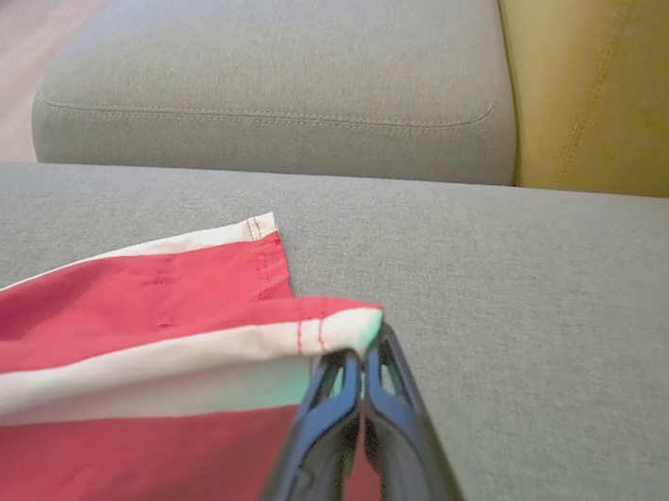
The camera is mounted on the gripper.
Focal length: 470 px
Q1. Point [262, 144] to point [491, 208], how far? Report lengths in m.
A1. 0.274

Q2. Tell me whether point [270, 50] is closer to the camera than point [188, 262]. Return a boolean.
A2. False

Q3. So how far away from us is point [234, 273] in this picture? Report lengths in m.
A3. 0.277

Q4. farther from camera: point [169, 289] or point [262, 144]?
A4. point [262, 144]

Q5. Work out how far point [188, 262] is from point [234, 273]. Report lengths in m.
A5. 0.030

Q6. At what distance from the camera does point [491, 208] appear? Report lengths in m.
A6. 0.327

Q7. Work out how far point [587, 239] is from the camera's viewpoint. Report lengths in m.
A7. 0.300

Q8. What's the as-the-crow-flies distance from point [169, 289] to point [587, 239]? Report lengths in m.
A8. 0.262

